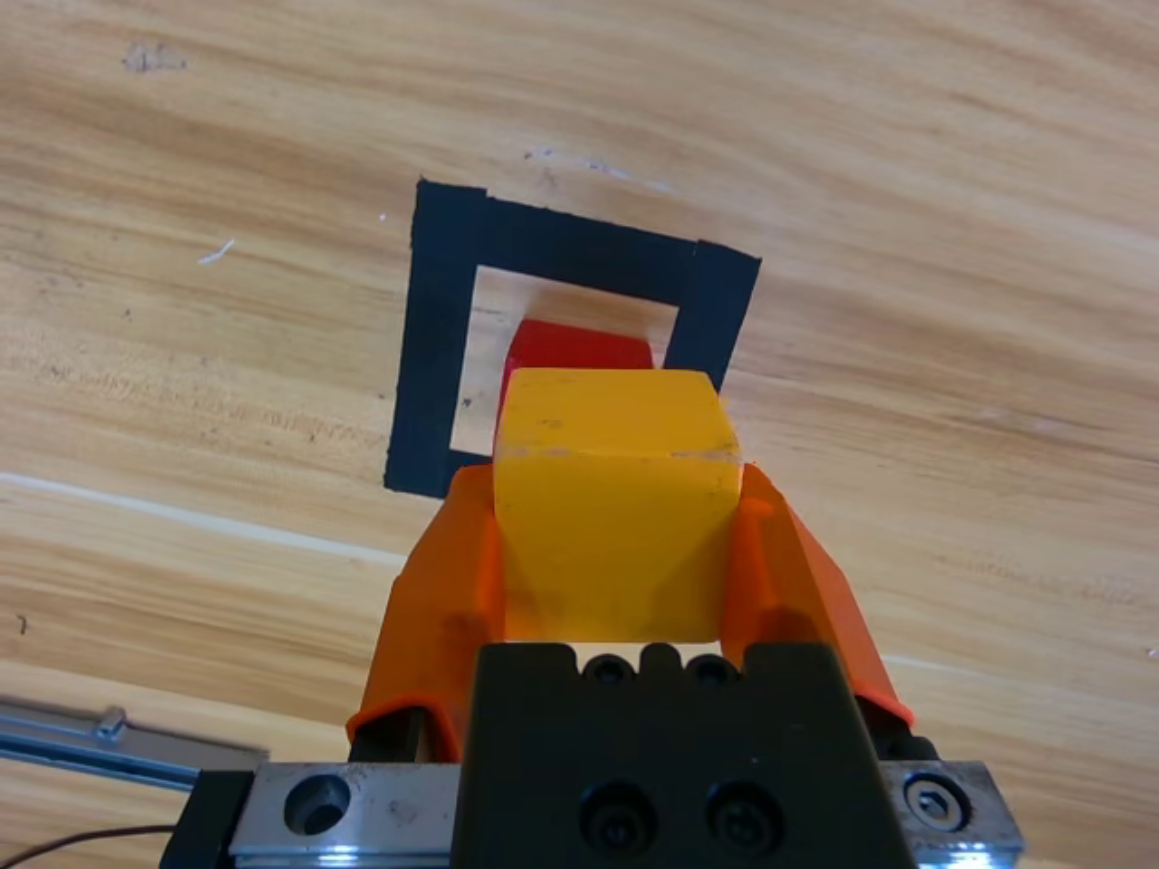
Prompt: How wide is the yellow cube, for grasping purposes (centimeters)?
Response: 4.2

Prompt: Looking at this photo, what's the depth of the yellow cube (centimeters)?
Response: 12.0

